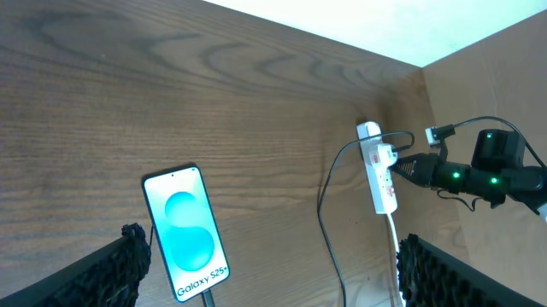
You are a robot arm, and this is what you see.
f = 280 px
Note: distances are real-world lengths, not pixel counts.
<question>Kindly provide the distance between the point at <462, 59> and the point at <472, 43>. Round it. Write numbers in words.</question>
<answer>five centimetres</answer>
<question>Estimate depth: the point at <462, 59>. Round it. Write numbers in words.</question>
<answer>eighty-three centimetres</answer>
<question>Is the point at <97, 51> less than 80 centimetres away from where the picture was taken?</question>
<answer>yes</answer>
<question>Measure the point at <173, 205> to the point at <97, 51>, straight line. Round it. Write numbers in words.</question>
<answer>twenty-one centimetres</answer>
<question>what is distance of the point at <472, 43> to the camera
Round it. Write numbers in words.</question>
<answer>eighty-one centimetres</answer>
<question>Estimate the camera's range to the point at <173, 205>. Round it. Write numbers in words.</question>
<answer>thirty-five centimetres</answer>
<question>Depth estimate for the point at <191, 287>, please. Round it. Write numbers in words.</question>
<answer>thirty-four centimetres</answer>
<question>distance camera the point at <256, 282>
Round it. Write numbers in words.</question>
<answer>forty centimetres</answer>
